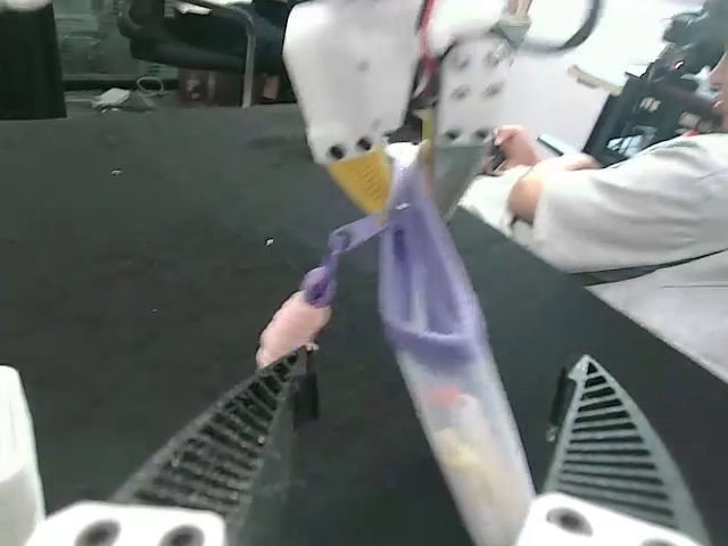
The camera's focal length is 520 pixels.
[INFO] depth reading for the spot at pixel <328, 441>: 32 cm.
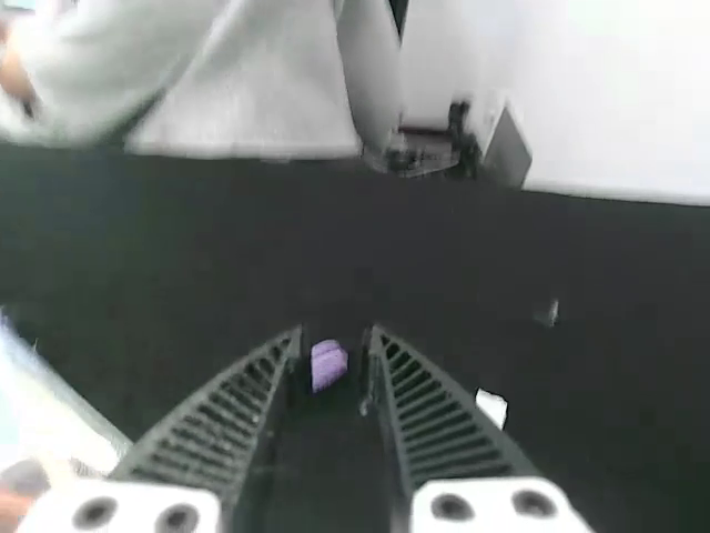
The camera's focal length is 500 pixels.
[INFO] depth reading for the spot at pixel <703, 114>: 69 cm.
